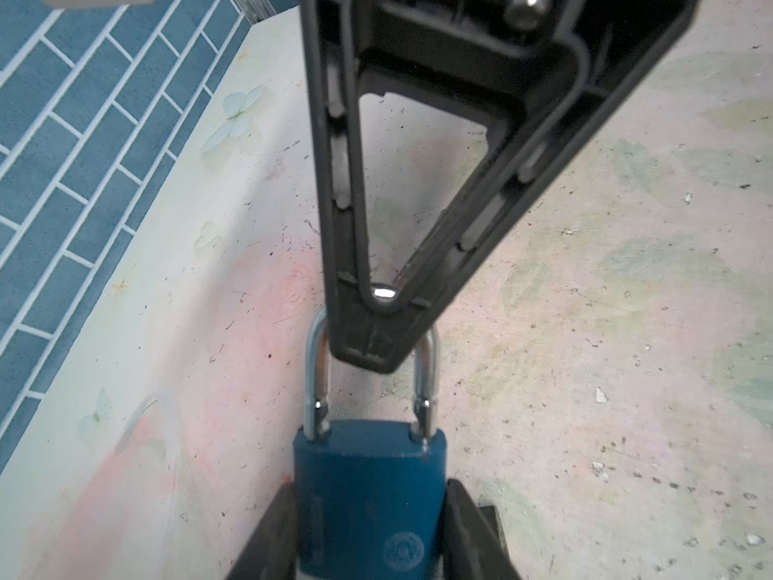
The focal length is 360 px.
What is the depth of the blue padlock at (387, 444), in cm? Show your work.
Actual size ≈ 3.8 cm
Edge pixels: (293, 444), (446, 444)
Apparent size = 446 - 293 = 153 px
Depth = focal length * actual size / apparent size = 360 * 3.8 / 153 = 8.9 cm
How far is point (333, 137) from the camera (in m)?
0.07
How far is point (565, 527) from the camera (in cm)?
16.2
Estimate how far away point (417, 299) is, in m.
0.07
